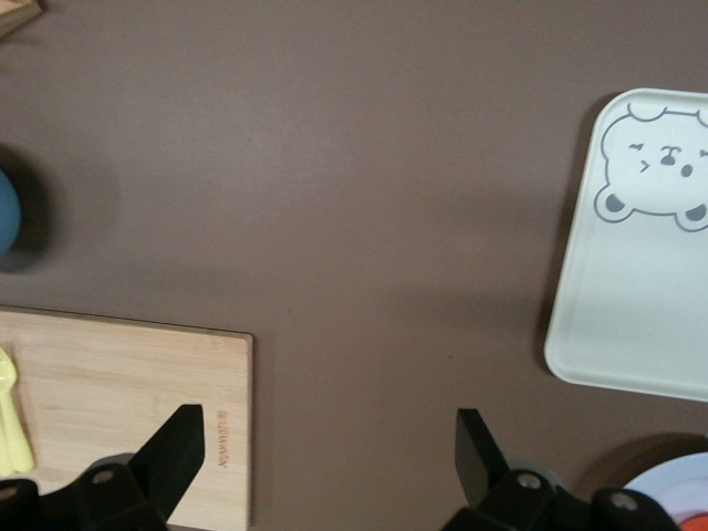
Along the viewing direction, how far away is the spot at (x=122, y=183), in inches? 16.6 inches
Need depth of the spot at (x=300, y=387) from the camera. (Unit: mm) 450 millimeters
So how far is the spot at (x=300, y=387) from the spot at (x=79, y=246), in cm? 27.2 centimeters
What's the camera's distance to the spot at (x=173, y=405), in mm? 453 millimeters
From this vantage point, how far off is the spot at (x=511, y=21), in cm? 35.8 centimeters
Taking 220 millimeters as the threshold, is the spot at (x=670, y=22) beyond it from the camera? yes
